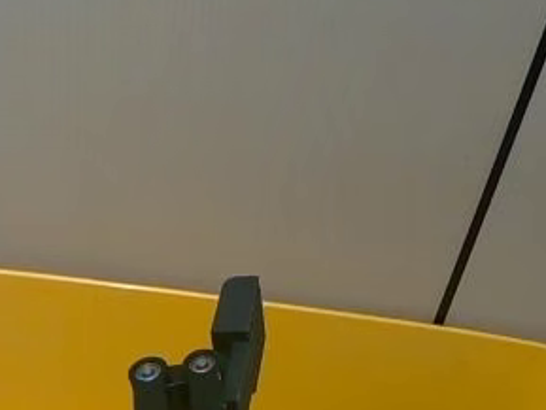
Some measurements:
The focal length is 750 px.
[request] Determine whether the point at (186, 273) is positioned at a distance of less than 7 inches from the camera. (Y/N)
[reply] N
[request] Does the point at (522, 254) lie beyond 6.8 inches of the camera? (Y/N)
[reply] Y
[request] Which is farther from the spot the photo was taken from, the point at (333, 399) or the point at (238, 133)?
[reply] the point at (333, 399)
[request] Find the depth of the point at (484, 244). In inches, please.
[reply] about 10.4 inches
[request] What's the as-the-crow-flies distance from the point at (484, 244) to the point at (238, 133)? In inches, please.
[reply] about 3.8 inches
